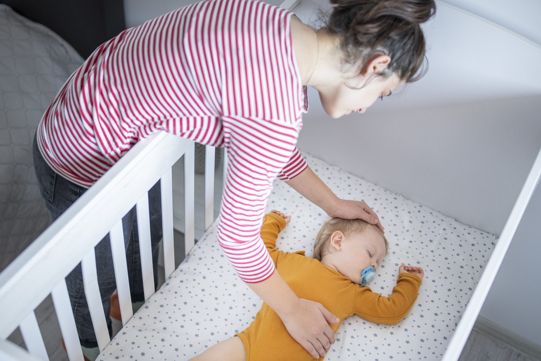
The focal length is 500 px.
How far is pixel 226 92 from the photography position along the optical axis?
0.69 m

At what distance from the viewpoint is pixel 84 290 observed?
89 cm

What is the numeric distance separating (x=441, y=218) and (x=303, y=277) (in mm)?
483

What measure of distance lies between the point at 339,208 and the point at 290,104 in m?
0.57

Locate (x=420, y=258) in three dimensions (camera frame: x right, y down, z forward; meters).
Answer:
(0.38, 0.20, 1.27)

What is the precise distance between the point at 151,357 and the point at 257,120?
1.97ft

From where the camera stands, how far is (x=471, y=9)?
115 cm

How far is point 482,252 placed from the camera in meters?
1.30

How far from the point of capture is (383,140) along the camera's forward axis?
1385 mm

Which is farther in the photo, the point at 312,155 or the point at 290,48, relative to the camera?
the point at 312,155

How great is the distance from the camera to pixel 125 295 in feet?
3.36

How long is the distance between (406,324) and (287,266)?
295 mm

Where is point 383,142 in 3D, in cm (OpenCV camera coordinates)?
(31, -10, 139)

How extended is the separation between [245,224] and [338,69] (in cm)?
27

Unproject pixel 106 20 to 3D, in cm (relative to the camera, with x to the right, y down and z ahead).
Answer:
(-53, -52, 161)

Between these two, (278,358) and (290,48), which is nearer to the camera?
(290,48)

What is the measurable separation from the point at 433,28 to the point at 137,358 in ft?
3.19

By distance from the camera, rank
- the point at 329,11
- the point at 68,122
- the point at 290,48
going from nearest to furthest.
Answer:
the point at 290,48 < the point at 68,122 < the point at 329,11

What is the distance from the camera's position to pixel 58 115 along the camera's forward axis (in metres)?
0.86

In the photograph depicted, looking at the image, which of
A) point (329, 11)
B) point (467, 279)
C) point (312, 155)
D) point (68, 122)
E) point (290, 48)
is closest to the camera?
point (290, 48)

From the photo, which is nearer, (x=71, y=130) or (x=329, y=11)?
(x=71, y=130)

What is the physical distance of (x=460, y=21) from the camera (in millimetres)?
1116

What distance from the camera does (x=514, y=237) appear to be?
1.40 meters
